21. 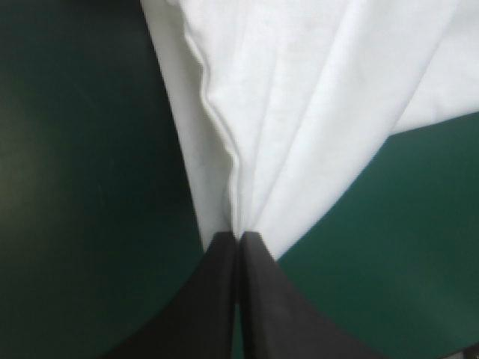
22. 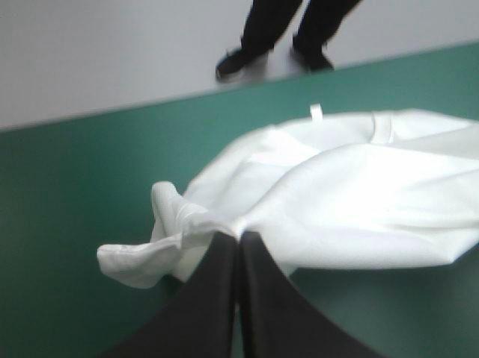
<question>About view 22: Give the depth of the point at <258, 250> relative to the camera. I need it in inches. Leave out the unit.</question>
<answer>3.9</answer>
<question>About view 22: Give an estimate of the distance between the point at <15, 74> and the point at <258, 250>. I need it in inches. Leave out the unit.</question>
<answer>66.7</answer>
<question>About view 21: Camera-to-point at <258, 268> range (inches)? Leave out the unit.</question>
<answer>3.6</answer>
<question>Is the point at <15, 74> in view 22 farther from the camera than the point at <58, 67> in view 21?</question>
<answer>Yes.</answer>
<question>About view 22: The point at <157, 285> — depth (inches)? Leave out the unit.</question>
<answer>15.4</answer>
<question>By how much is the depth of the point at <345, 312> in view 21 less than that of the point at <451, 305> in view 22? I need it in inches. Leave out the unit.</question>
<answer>7.5</answer>
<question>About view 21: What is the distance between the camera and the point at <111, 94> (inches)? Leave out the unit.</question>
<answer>6.3</answer>
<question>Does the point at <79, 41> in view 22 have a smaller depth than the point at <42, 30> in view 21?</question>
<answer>No.</answer>
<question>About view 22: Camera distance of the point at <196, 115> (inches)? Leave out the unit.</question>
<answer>19.9</answer>
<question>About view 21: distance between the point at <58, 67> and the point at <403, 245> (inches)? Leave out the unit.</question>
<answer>7.7</answer>
